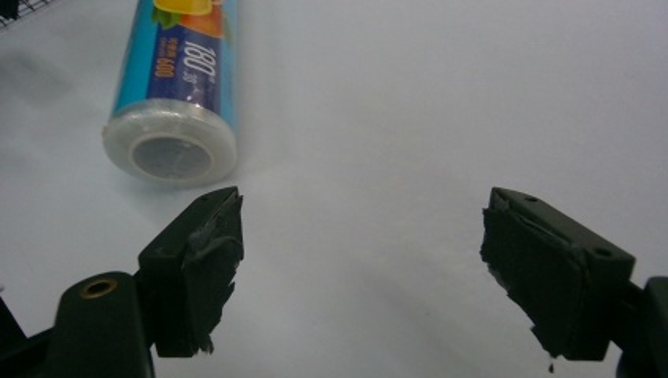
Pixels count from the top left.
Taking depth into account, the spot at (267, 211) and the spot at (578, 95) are 19.8 cm apart.
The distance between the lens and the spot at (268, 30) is 26.0 cm.
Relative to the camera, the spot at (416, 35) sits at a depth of 24.4 cm.
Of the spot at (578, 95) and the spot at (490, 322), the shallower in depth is the spot at (490, 322).
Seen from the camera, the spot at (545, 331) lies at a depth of 7.4 cm.
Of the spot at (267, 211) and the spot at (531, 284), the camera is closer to the spot at (531, 284).
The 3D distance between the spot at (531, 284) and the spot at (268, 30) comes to 25.0 cm.
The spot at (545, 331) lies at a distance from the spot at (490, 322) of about 8.4 cm.
